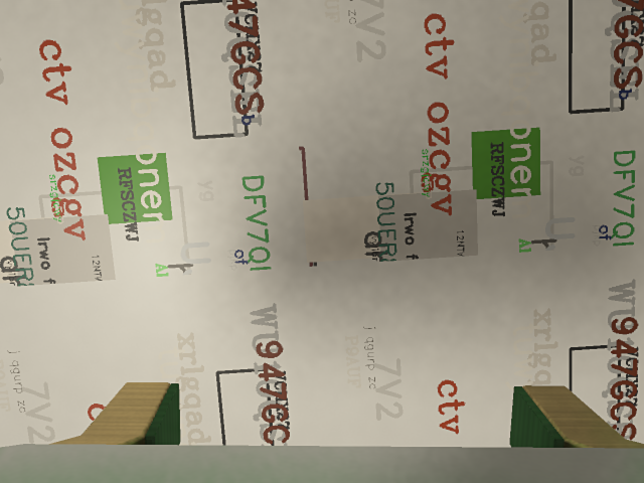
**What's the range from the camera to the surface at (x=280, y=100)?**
The surface at (x=280, y=100) appears at a camera distance of 211 mm.

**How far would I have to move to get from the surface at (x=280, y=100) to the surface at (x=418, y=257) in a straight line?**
A straight line from the surface at (x=280, y=100) to the surface at (x=418, y=257) would be 68 mm long.

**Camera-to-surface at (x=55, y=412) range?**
The surface at (x=55, y=412) has a depth from the camera of 227 mm.

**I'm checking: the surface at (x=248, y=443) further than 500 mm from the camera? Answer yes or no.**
no

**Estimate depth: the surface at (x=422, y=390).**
The surface at (x=422, y=390) lies at roughly 228 mm from the camera.

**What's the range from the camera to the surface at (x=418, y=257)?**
The estimated depth of the surface at (x=418, y=257) from the camera is 220 mm.

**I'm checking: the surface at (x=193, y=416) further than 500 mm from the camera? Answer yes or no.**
no

